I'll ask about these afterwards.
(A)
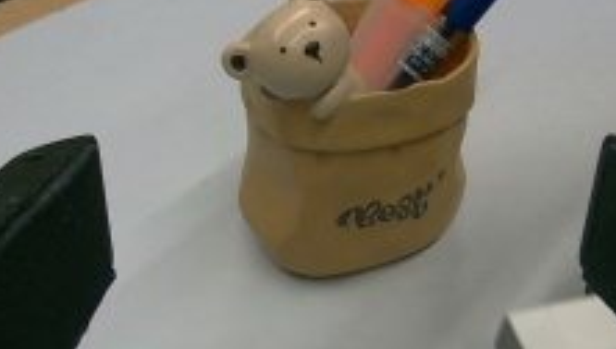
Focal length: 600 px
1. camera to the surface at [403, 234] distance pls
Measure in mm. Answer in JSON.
{"value_mm": 212}
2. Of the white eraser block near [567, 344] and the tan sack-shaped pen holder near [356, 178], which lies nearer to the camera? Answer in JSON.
{"value": "white eraser block"}
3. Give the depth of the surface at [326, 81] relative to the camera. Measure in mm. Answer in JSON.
{"value_mm": 165}
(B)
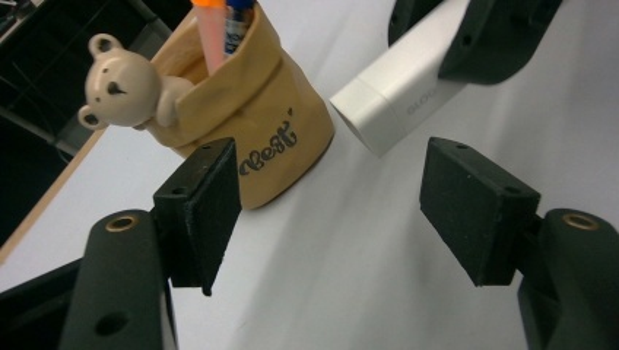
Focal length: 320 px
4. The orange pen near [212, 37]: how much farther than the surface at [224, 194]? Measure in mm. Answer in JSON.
{"value_mm": 57}
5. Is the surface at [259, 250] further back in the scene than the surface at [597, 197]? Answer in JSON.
{"value": true}
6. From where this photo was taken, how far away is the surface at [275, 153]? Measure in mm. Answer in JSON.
{"value_mm": 155}
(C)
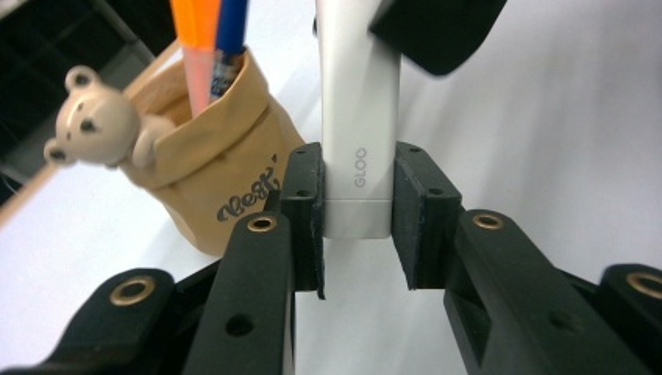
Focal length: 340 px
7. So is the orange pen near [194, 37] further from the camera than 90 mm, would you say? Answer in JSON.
{"value": true}
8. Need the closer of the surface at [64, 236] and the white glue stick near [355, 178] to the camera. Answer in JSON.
{"value": "white glue stick near [355, 178]"}
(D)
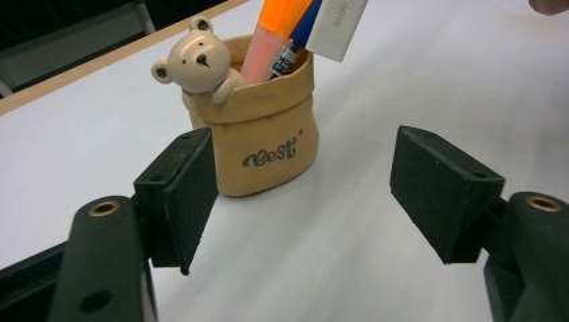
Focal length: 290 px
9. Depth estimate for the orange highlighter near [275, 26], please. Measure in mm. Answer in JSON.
{"value_mm": 162}
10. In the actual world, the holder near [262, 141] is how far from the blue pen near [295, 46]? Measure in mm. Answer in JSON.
{"value_mm": 56}
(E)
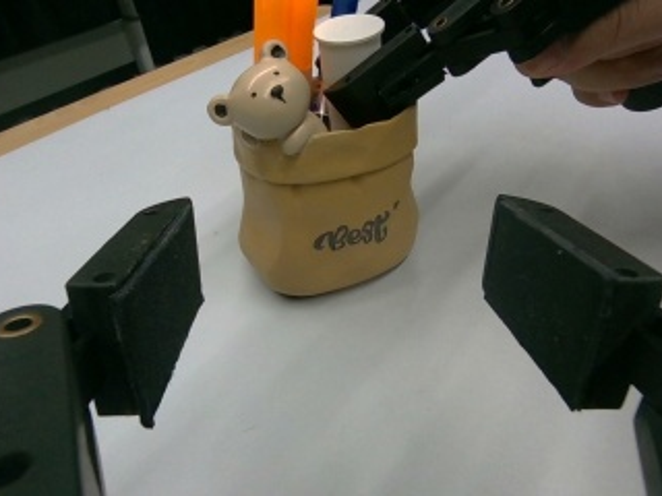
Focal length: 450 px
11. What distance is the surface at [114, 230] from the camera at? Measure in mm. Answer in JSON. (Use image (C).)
{"value_mm": 245}
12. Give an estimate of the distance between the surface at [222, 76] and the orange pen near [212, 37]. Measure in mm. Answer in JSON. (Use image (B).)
{"value_mm": 37}
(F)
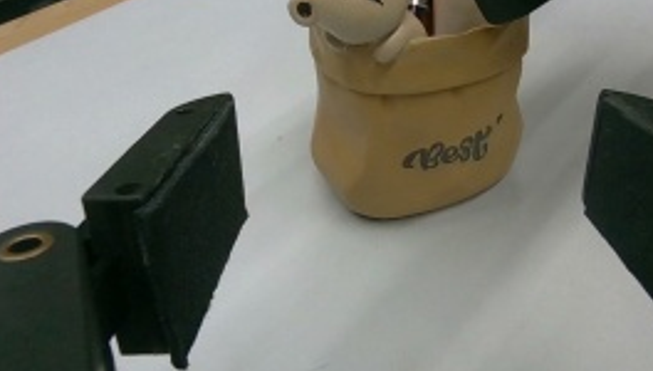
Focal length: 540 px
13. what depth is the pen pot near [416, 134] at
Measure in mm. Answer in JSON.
{"value_mm": 180}
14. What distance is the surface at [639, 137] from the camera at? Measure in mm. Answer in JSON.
{"value_mm": 87}
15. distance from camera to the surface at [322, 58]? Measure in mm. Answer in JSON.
{"value_mm": 181}
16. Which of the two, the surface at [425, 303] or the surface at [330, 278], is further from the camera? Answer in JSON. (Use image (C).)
{"value": "surface at [330, 278]"}
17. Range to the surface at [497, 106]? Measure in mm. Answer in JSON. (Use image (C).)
{"value_mm": 177}
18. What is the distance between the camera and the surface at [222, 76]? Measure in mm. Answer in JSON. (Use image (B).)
{"value_mm": 125}
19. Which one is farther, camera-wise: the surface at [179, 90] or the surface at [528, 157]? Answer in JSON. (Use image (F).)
{"value": "surface at [179, 90]"}
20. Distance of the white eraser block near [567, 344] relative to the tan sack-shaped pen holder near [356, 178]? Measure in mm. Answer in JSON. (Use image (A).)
{"value_mm": 77}
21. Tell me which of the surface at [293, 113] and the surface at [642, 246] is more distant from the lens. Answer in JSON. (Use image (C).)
{"value": "surface at [293, 113]"}
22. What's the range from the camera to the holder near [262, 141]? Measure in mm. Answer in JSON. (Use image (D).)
{"value_mm": 162}
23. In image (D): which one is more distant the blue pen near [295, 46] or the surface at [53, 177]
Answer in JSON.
{"value": "surface at [53, 177]"}
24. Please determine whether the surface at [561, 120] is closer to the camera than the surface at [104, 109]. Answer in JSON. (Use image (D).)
{"value": true}
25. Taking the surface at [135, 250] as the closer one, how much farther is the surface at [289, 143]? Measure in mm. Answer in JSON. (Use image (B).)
{"value_mm": 95}
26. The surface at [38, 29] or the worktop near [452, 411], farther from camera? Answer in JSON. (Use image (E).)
{"value": "surface at [38, 29]"}
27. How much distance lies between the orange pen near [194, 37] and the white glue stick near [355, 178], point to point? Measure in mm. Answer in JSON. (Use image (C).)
{"value_mm": 102}
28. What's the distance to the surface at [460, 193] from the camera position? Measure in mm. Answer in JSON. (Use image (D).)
{"value_mm": 75}
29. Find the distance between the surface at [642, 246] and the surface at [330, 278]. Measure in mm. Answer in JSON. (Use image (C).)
{"value_mm": 117}
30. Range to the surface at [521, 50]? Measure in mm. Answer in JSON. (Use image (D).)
{"value_mm": 292}
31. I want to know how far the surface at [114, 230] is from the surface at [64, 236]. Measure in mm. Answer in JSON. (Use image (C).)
{"value_mm": 58}
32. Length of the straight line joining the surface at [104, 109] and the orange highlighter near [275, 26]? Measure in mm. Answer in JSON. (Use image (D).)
{"value_mm": 222}
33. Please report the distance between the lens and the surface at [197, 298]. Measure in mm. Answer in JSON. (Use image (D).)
{"value_mm": 149}
